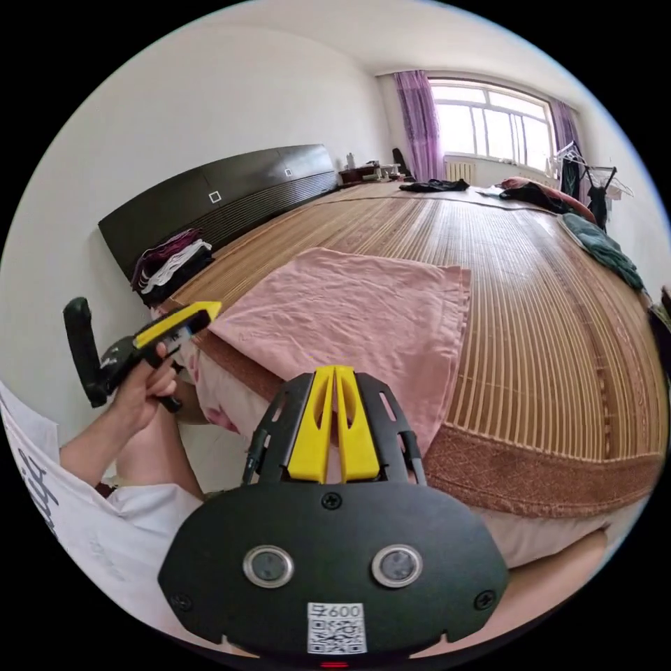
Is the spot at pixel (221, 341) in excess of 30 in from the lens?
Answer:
no
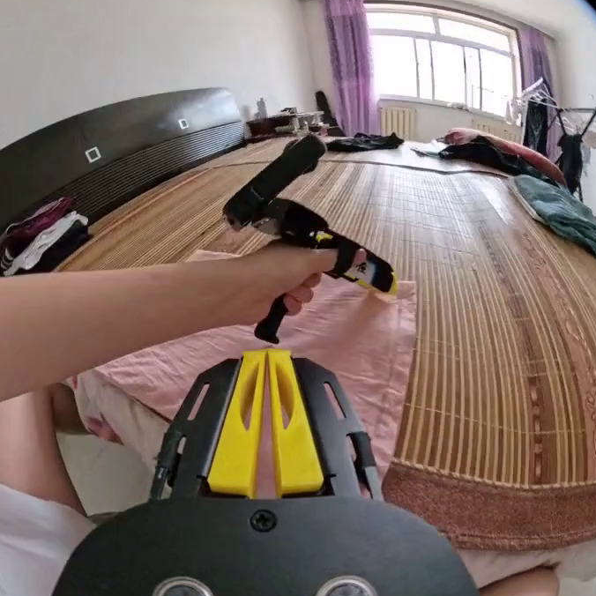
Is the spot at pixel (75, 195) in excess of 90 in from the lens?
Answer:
no
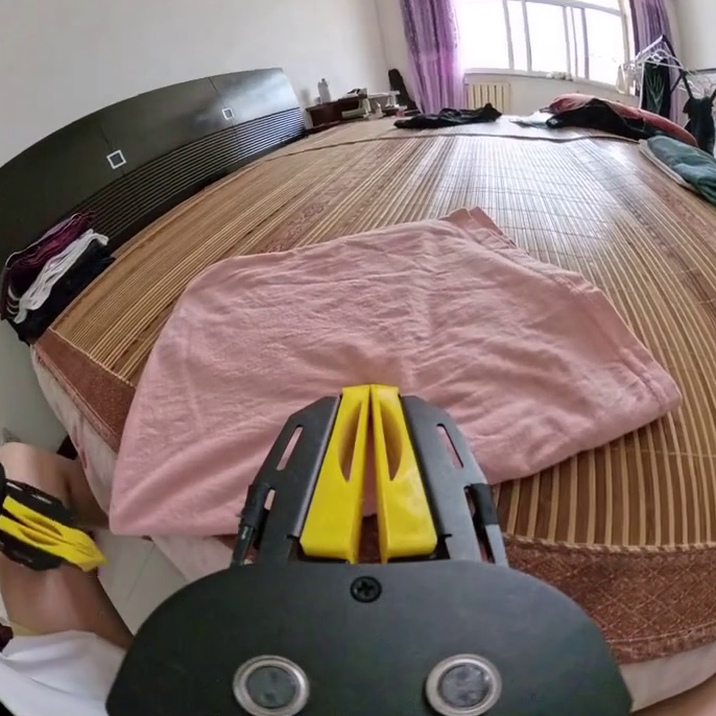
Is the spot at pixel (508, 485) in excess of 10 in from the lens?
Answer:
no
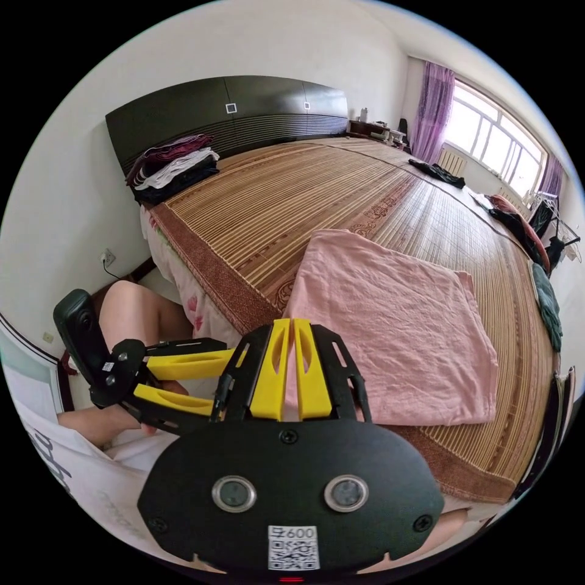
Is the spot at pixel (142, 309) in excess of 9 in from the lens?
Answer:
yes
